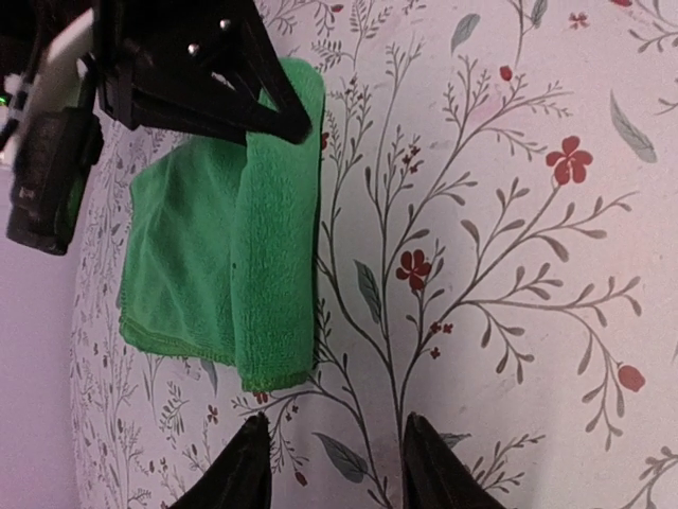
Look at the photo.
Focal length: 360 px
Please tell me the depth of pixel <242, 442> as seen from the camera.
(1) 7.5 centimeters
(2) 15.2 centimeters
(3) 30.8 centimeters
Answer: (1)
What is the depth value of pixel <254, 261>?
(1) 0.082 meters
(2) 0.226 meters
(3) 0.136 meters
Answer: (3)
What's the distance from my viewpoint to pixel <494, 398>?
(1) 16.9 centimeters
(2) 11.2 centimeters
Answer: (2)
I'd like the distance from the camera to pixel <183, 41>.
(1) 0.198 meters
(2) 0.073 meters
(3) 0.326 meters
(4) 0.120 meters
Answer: (4)
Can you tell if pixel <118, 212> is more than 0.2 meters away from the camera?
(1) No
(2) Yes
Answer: (2)
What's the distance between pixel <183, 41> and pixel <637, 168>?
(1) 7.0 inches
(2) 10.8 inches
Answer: (1)
